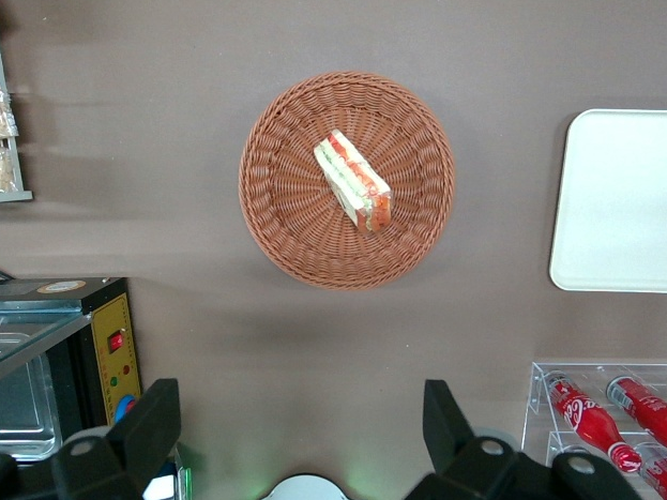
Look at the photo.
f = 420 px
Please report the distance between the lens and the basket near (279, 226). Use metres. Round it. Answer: 0.61
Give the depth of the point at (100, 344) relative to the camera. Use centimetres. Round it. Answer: 58
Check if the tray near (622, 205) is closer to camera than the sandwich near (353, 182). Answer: no
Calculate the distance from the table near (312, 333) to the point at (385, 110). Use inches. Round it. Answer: 14
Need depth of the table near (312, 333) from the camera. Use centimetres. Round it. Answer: 67
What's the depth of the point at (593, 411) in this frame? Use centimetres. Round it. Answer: 56
